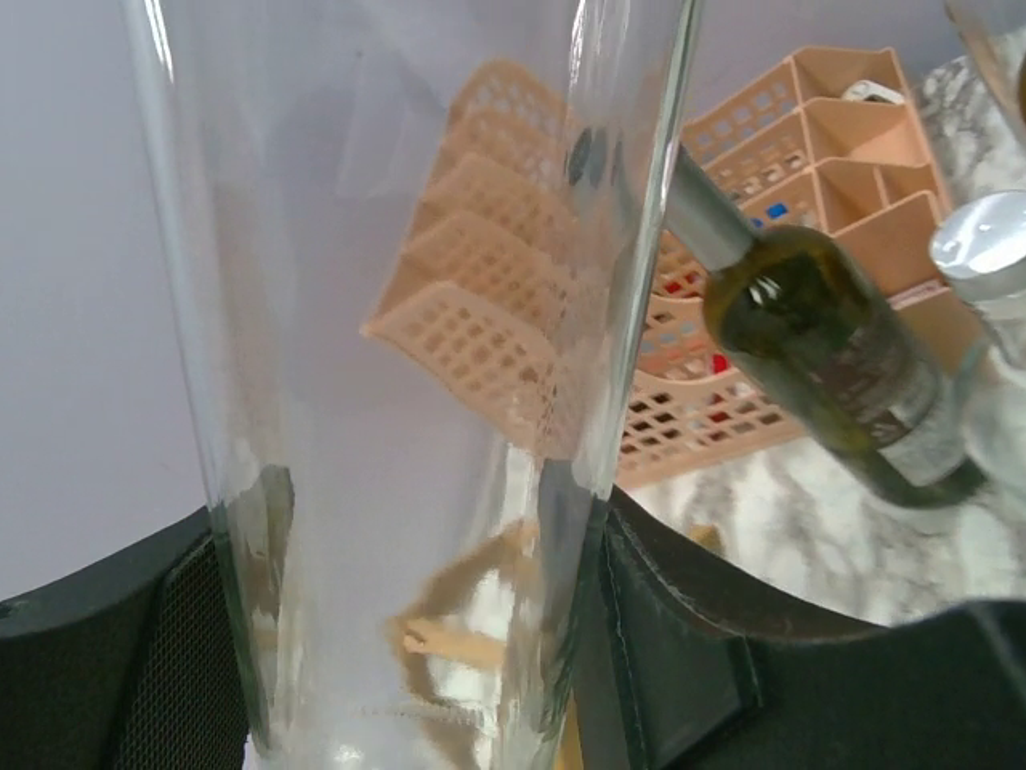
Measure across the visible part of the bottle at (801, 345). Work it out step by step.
Actual size ≈ 6.9 cm
Edge pixels: (760, 387), (867, 280)
Apparent size = √((867 − 760)² + (387 − 280)²) = 151 px
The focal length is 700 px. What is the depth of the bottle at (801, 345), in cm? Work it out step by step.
Depth = focal length × actual size ÷ apparent size = 700 × 6.9 ÷ 151 = 32.0 cm
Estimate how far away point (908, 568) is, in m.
0.403
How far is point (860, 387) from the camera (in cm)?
33.6
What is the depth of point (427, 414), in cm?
7.5
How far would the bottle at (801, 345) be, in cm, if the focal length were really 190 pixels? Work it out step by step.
Depth = focal length × actual size ÷ apparent size = 190 × 6.9 ÷ 151 = 8.7 cm
